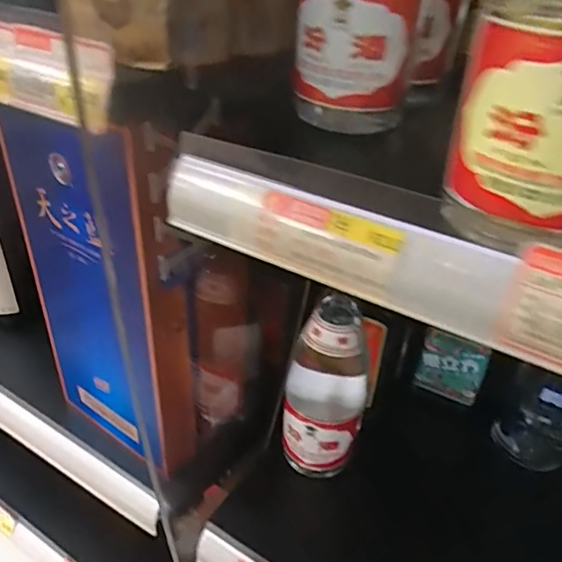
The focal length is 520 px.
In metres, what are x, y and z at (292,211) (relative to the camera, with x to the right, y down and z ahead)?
(0.005, -0.029, 0.220)

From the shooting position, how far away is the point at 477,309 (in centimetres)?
19.4

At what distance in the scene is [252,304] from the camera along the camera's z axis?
1.662 feet

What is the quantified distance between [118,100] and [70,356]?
326 mm

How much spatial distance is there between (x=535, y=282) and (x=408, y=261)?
4.5 cm

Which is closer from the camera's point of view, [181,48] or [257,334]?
[181,48]

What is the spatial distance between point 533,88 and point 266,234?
113mm

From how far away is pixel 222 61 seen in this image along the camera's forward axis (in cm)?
30.0

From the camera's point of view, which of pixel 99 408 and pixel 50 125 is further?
pixel 99 408

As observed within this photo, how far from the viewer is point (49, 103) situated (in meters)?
0.264

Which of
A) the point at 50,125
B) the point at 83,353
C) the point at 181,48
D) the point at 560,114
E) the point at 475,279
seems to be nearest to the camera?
the point at 560,114

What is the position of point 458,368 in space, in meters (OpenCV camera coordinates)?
(0.182, 0.089, 0.536)

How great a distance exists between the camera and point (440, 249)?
197 millimetres

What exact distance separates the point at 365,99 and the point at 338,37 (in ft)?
0.122

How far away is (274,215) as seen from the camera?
0.223 m

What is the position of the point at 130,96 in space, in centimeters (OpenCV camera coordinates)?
(-7.5, -9.3, 26.3)

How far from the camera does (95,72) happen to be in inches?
9.55

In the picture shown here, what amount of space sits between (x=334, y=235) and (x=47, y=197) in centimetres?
25.9

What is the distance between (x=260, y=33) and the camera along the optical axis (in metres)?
0.322

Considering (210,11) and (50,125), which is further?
(50,125)

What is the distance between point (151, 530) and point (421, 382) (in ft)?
1.009

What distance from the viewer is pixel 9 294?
58.4cm

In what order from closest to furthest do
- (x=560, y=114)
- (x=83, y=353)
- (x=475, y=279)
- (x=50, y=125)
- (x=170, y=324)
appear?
(x=560, y=114)
(x=475, y=279)
(x=50, y=125)
(x=170, y=324)
(x=83, y=353)
